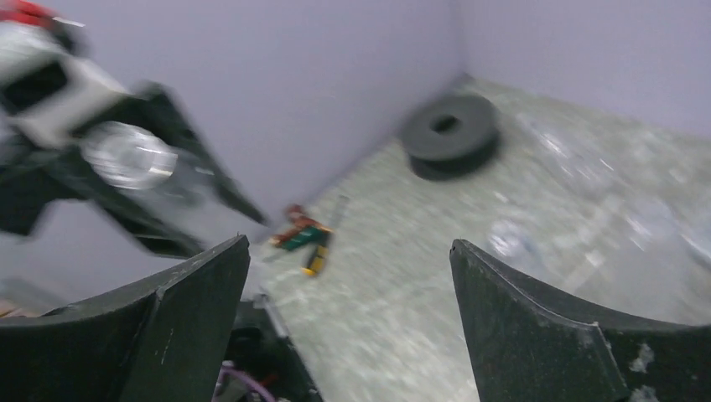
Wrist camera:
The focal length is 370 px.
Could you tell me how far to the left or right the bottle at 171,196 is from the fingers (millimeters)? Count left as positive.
119

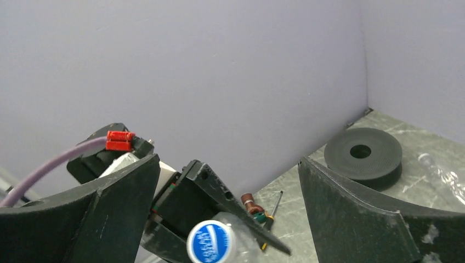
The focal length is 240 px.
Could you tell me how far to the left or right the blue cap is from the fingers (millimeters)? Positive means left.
11

